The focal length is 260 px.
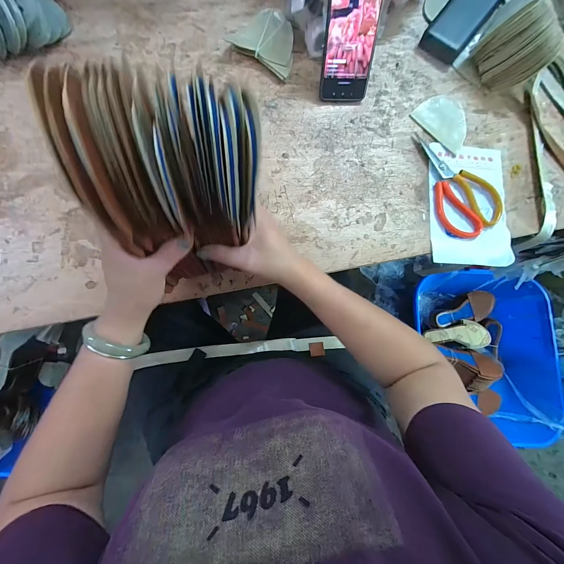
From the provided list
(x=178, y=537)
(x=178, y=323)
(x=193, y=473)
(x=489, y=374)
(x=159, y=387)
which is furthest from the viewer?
(x=489, y=374)

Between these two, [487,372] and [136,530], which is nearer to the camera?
[136,530]

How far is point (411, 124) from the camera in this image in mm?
447

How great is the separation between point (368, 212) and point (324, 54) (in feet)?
0.831

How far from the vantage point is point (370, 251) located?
403 millimetres

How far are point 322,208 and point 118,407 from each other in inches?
15.35

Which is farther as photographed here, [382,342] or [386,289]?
[386,289]

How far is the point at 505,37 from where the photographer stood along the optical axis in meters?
0.418

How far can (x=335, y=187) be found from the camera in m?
0.419

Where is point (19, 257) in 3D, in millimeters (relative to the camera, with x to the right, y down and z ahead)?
(-377, -36, 372)

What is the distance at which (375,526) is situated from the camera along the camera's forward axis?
160mm

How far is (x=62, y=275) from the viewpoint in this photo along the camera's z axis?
0.371 meters

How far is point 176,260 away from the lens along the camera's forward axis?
0.273 metres

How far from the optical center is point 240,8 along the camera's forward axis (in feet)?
1.523

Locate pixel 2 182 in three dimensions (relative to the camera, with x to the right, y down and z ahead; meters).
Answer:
(-0.417, -0.148, 0.385)

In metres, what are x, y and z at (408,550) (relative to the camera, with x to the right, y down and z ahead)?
(0.073, 0.155, 0.149)

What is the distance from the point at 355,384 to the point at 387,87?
521mm

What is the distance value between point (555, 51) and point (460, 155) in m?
0.184

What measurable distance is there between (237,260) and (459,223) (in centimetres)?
36.4

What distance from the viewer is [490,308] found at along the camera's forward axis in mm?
1005

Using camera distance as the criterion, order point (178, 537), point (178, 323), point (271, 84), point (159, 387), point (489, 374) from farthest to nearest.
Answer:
point (489, 374) → point (178, 323) → point (159, 387) → point (271, 84) → point (178, 537)

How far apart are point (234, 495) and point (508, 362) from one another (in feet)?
3.912
